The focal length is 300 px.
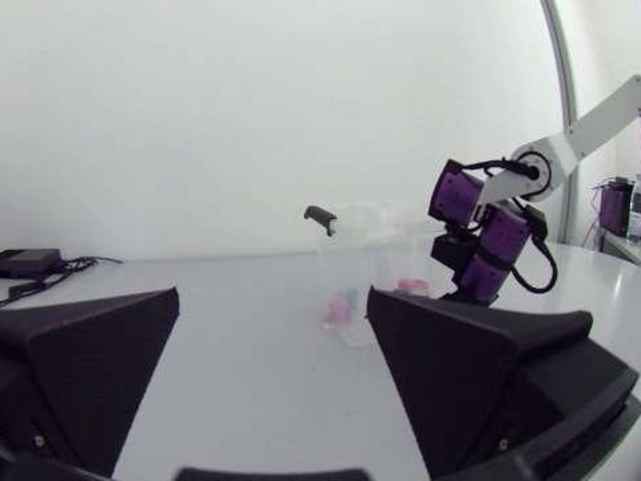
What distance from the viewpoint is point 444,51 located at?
0.80 m

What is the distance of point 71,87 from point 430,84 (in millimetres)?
1065

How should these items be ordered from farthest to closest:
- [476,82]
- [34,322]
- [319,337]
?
[476,82]
[319,337]
[34,322]

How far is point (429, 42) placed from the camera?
77.5 cm

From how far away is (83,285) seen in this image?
535mm

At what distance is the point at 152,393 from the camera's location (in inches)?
11.07

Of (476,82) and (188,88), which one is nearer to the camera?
(188,88)

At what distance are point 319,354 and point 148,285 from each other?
0.42m

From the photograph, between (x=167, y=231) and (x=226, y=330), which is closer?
(x=226, y=330)

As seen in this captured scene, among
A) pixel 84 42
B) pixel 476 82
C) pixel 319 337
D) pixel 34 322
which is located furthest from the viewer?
pixel 476 82

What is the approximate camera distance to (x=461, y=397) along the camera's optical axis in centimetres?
6.0

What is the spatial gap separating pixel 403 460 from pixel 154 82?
0.88m

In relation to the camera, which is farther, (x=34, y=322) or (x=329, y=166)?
(x=329, y=166)

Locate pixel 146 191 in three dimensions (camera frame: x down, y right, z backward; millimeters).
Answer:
(-123, -447, -682)

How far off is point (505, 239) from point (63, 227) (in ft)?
3.25

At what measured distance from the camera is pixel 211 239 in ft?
2.50

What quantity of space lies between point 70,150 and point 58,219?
20.7cm

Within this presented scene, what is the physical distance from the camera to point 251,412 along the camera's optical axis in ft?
0.92

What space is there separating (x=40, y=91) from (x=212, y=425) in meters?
0.95

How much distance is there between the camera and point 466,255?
1.091 feet

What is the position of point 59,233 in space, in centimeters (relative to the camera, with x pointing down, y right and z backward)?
(-0.6, -74.0, -63.1)

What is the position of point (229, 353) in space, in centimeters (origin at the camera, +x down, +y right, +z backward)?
(15.8, -12.1, -38.3)

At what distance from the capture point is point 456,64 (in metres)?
0.82
